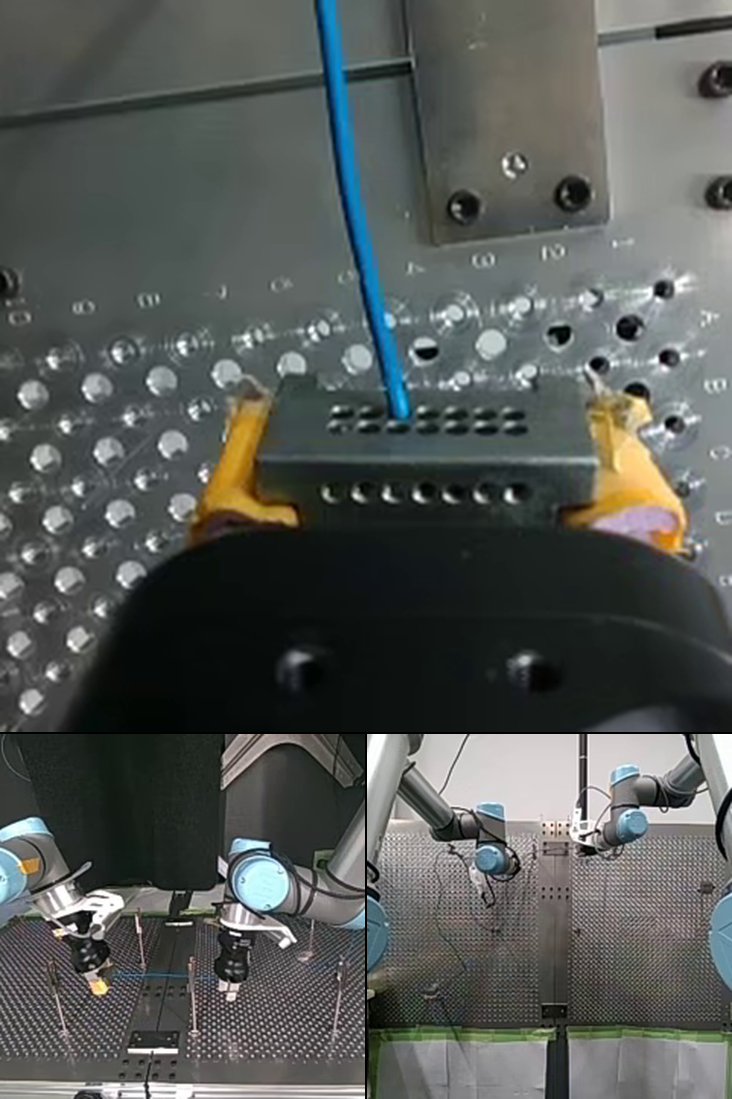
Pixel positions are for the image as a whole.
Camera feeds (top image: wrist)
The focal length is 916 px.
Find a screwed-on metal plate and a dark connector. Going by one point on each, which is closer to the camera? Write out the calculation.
Screwed-on metal plate: at (514, 105), depth ≈ 27.4 cm
Dark connector: at (422, 434), depth ≈ 11.8 cm
Comparison: 11.8 < 27.4
Closer to the camera: dark connector
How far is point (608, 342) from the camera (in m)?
0.29
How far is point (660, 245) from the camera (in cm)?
28.3
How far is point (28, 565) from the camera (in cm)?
29.7
